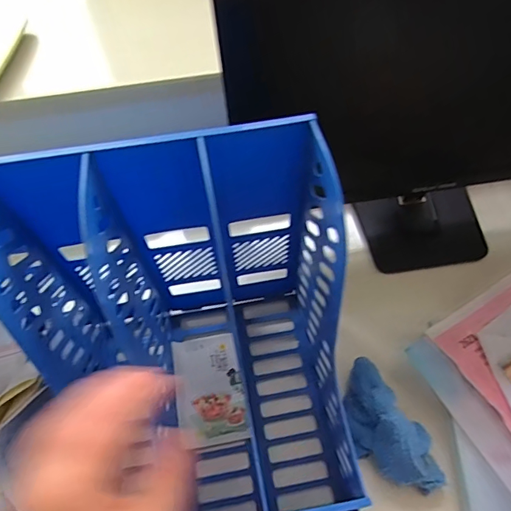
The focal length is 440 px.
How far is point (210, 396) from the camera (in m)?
0.514
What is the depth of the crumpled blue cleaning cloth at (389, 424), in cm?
46.7
